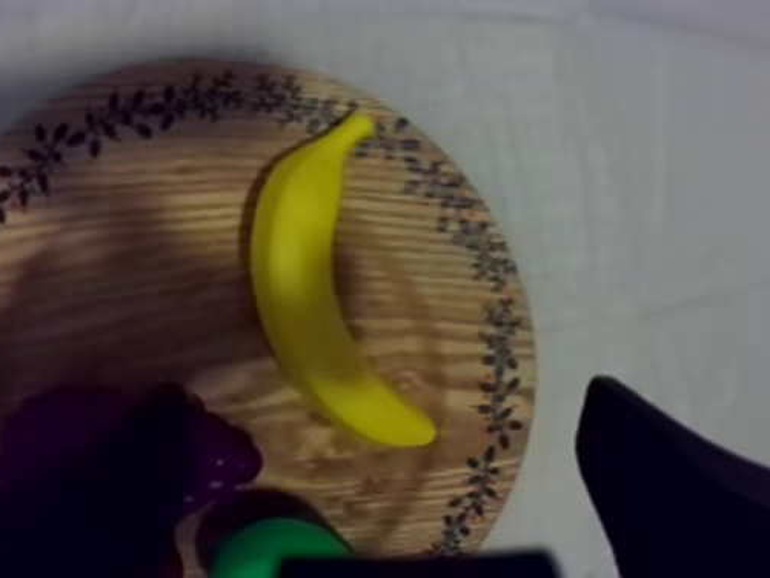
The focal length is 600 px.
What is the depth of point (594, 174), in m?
0.33
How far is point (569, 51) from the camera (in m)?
0.32
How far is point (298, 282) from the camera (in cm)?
24.8
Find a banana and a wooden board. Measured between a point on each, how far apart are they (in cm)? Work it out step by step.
Banana: at (323, 363), depth ≈ 25.4 cm
Wooden board: at (80, 288), depth ≈ 25.1 cm
Gap across the image ≈ 11.9 cm
Depth gap = 25.4 - 25.1 = 0.3 cm
Total distance = √(gap across the image² + depth gap²) = √(11.9² + 0.3²) = 11.9 cm
